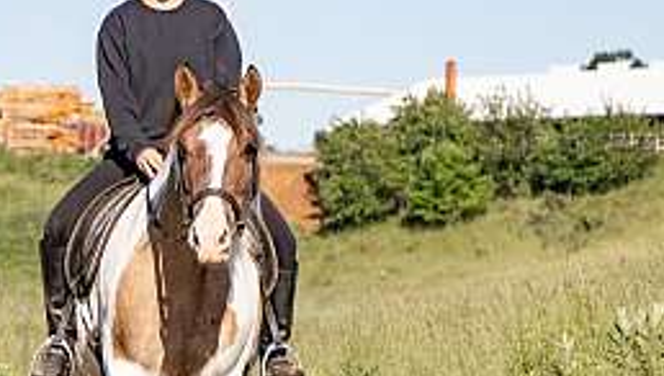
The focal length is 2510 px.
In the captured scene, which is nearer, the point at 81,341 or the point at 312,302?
the point at 81,341

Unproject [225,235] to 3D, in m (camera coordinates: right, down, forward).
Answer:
(-0.47, 0.21, 11.04)

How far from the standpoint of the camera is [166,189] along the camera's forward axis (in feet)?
38.6

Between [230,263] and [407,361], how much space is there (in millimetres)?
11956

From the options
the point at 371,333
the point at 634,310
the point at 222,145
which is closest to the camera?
the point at 222,145

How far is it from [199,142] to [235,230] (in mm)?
431

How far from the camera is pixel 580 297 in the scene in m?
20.5

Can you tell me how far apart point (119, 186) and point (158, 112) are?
0.48 m

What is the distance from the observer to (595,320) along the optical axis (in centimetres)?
1969

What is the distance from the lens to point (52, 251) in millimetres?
13401

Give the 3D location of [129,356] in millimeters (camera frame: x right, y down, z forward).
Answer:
(-972, 811, 12024)

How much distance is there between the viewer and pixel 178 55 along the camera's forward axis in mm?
12976

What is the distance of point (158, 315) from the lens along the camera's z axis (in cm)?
1193

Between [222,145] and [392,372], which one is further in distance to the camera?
[392,372]

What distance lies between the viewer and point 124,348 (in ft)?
39.5

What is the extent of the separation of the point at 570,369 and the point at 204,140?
699 cm

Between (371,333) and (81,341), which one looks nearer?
(81,341)

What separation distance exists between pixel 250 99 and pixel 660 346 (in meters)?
5.43

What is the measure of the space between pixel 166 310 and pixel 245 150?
0.99m

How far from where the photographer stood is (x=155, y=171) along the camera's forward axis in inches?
487

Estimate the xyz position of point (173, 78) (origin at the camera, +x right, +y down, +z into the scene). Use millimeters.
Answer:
(-807, -557, 12769)

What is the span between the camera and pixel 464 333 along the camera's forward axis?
24.0 metres

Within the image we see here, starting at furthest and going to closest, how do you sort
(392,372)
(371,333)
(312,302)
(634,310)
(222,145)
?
(312,302), (371,333), (392,372), (634,310), (222,145)
